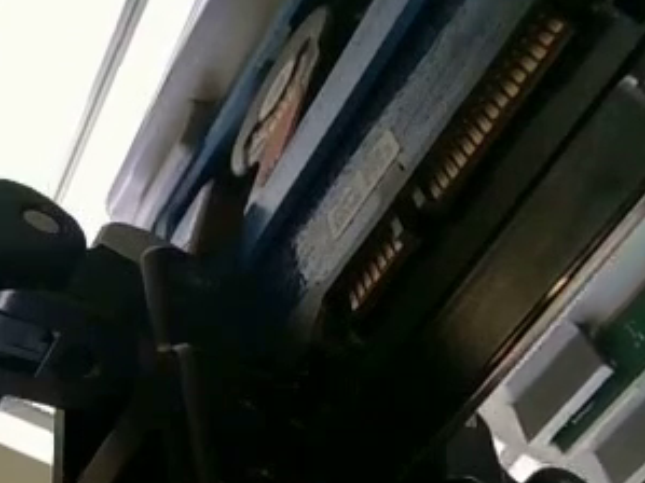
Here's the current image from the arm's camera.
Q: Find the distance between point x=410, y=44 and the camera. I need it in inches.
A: Around 4.8 inches.
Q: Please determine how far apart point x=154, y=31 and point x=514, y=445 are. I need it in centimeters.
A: Around 17.9 centimeters.
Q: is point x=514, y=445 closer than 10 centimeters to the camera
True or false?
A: False
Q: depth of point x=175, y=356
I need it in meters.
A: About 0.092 meters from the camera.
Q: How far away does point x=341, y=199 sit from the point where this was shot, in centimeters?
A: I'd estimate 11.9 centimeters.
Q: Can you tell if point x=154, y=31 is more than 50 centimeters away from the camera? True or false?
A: False
